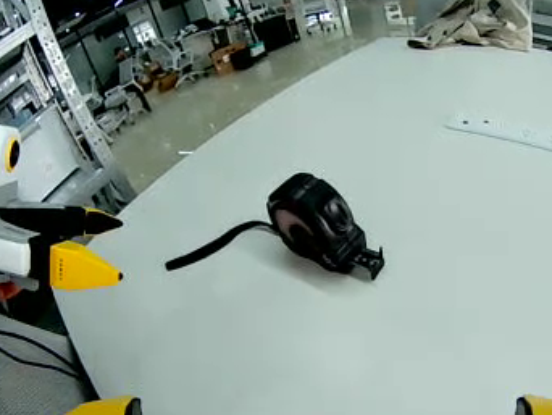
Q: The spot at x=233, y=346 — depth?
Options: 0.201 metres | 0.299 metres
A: 0.299 metres
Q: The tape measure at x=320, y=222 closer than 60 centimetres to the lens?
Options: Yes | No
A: Yes
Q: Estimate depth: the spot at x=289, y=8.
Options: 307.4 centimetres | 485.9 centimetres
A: 485.9 centimetres
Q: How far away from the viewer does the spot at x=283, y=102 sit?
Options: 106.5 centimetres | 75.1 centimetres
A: 75.1 centimetres
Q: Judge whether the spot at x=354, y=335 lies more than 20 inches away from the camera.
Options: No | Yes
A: No
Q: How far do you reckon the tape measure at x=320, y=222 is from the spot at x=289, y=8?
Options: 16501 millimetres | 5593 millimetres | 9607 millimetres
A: 5593 millimetres
